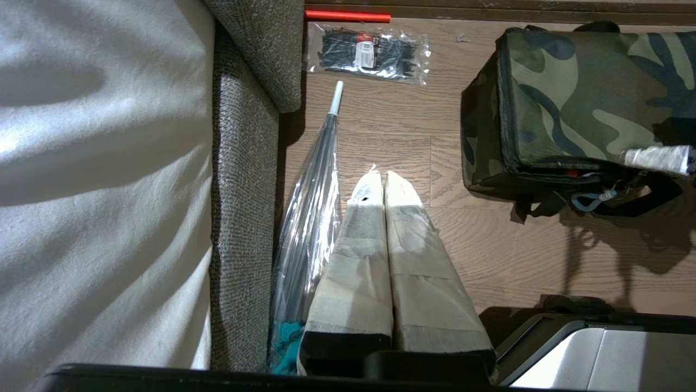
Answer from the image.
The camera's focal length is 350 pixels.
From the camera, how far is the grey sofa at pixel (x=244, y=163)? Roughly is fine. Roughly 37 cm.
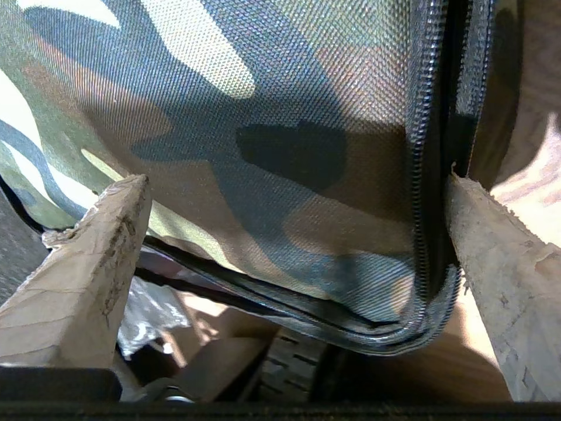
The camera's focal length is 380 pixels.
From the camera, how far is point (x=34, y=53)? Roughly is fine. Roughly 16 cm.
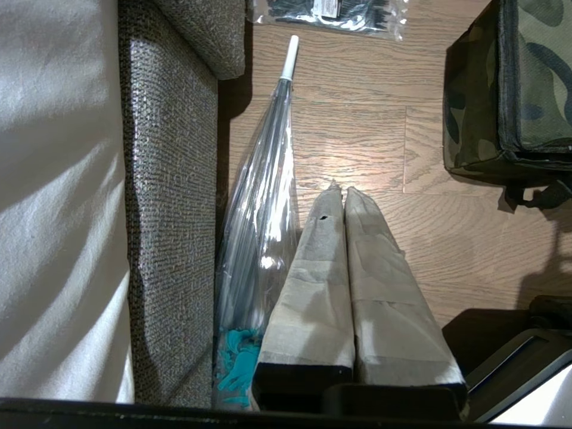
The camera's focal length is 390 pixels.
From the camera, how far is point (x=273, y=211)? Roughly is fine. Roughly 54 cm.
